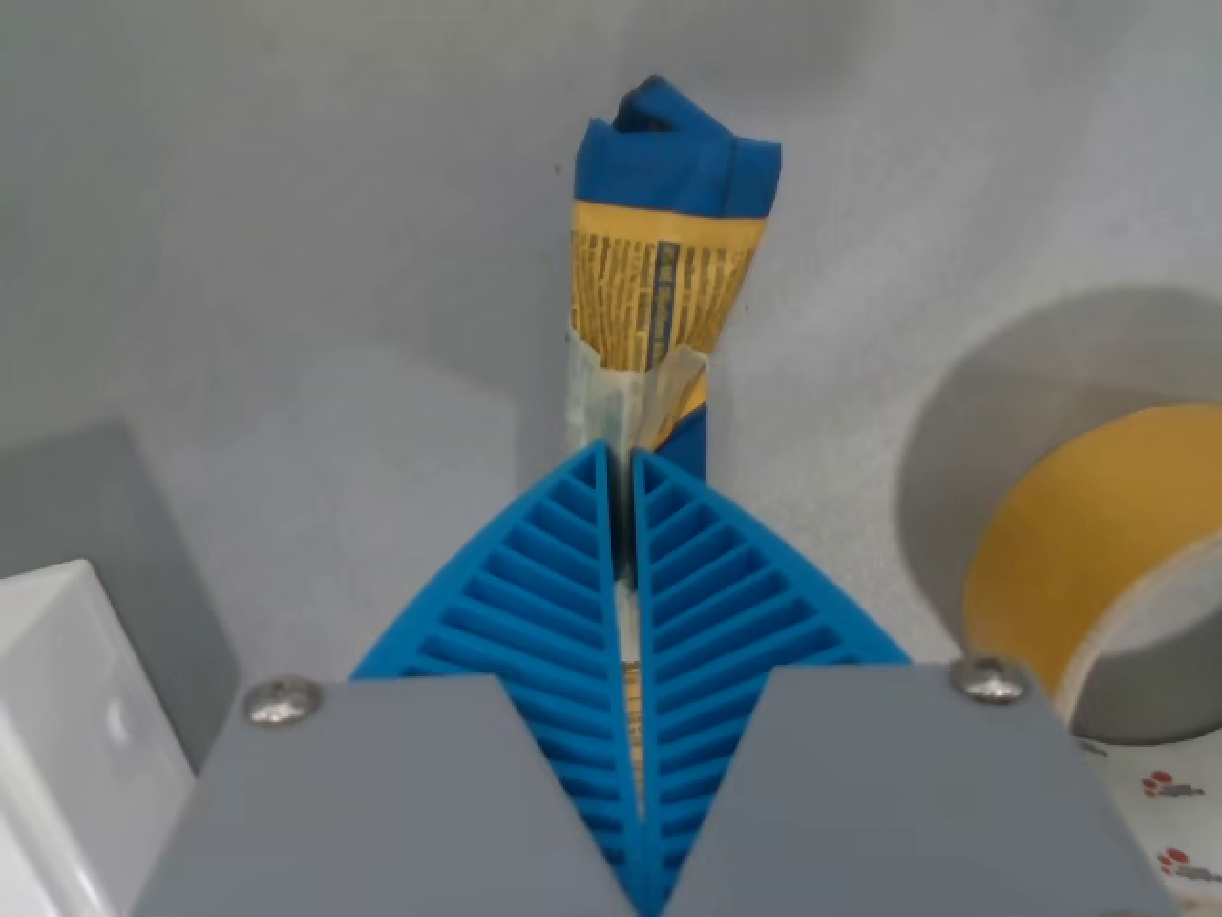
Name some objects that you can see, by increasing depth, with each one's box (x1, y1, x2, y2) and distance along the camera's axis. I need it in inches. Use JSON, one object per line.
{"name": "yellow tape roll", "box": [964, 405, 1222, 716], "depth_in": 8.3}
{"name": "white plastic box", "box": [0, 562, 193, 917], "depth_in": 9.1}

